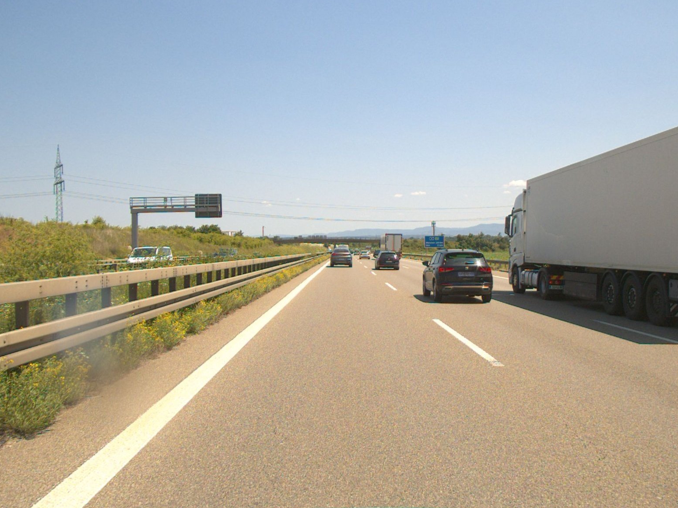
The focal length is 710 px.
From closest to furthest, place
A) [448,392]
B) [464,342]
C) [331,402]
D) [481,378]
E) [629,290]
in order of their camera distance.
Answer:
[331,402] < [448,392] < [481,378] < [464,342] < [629,290]

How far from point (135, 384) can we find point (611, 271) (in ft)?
48.8

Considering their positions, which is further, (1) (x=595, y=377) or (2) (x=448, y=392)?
(1) (x=595, y=377)

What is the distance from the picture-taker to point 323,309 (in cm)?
1928

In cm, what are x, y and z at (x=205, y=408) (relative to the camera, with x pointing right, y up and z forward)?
(-132, -146, 707)

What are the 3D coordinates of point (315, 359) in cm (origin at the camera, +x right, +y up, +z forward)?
(-34, -145, 1024)

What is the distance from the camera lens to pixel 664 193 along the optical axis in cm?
1490

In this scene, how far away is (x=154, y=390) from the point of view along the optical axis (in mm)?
7879

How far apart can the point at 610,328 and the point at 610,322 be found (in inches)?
55.6

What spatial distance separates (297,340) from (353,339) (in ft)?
3.27

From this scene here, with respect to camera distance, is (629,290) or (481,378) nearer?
(481,378)

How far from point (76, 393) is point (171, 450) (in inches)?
57.6

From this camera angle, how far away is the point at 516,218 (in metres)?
27.0

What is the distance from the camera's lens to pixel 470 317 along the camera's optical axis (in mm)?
17281

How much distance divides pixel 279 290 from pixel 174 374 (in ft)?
61.3

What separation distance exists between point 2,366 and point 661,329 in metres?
13.0

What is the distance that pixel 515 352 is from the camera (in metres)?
11.1

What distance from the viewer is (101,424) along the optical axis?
6.35 metres

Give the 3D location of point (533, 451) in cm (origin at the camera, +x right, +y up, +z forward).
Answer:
(155, -150, 561)

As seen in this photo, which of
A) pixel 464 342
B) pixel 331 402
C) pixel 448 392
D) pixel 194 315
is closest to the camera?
pixel 331 402

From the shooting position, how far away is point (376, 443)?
582cm

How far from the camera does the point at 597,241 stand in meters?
18.7

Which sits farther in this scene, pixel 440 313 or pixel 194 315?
pixel 440 313
